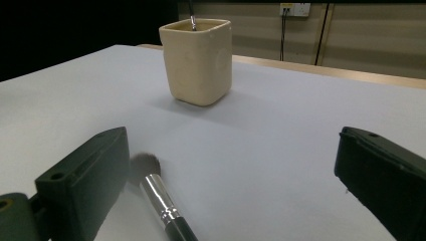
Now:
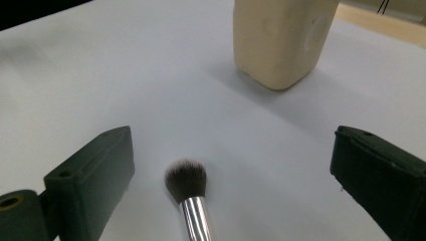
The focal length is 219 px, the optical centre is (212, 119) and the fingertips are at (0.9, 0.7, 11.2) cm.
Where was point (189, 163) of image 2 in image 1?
[144, 153]
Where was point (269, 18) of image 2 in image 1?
[188, 51]
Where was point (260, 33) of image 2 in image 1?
[184, 63]
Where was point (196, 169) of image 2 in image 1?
[150, 156]
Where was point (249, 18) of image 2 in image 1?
[175, 54]
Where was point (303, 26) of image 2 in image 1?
[211, 54]
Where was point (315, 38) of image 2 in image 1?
[223, 64]
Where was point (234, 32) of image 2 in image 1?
[166, 68]
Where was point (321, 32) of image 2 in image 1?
[225, 60]
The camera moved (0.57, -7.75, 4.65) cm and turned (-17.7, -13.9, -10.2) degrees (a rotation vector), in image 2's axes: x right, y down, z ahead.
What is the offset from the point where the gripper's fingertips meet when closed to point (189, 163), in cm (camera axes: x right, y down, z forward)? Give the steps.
In image 1: (144, 153)
Lens distortion: small
With the camera's turn undone = (144, 153) rotated by (17.7, 13.9, 10.2) degrees = (200, 77)
Shift in y = 77 - 163 = -86 px
Pixels from centre = 77 - 119 = -42 px
Depth = (focal length * move down - pixels from centre * move ahead) / shift = (219 * (-7.75) - (-42) * 4.65) / (-86) = (-1697.25 - (-195.3)) / (-86) = -1501.95 / (-86) = 17.5 cm
Right of the camera = (x - centre x) * depth / focal length = (189 - 212) * 17.5 / 219 = -1.8 cm
Down from the camera = (y - centre y) * depth / focal length = (163 - 119) * 17.5 / 219 = 3.5 cm
From the fingertips = (right, down, depth) - fingertips = (-1.8, 3.5, 17.5) - (0.9, 0.7, 11.2) = (-2.7, 2.8, 6.3) cm
Would closing now pinch that exact spot? no
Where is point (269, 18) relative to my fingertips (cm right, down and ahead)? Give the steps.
In image 1: (188, 51)
Lens distortion: small
With the camera's turn undone = (188, 51) rotated by (17.7, 13.9, 10.2) degrees = (264, -34)
Shift in y = -34 - 18 = -52 px
Pixels from centre = -34 - 119 = -153 px
Depth = (focal length * move down - pixels from centre * move ahead) / shift = (219 * (-7.75) - (-153) * 4.65) / (-52) = (-1697.25 - (-711.45)) / (-52) = -985.8 / (-52) = 19.0 cm
Right of the camera = (x - centre x) * depth / focal length = (269 - 212) * 19.0 / 219 = 4.9 cm
Down from the camera = (y - centre y) * depth / focal length = (18 - 119) * 19.0 / 219 = -8.8 cm
From the fingertips = (right, down, depth) - fingertips = (4.9, -8.8, 19.0) - (0.9, 0.7, 11.2) = (4.0, -9.5, 7.8) cm
Would closing now pinch that exact spot? no
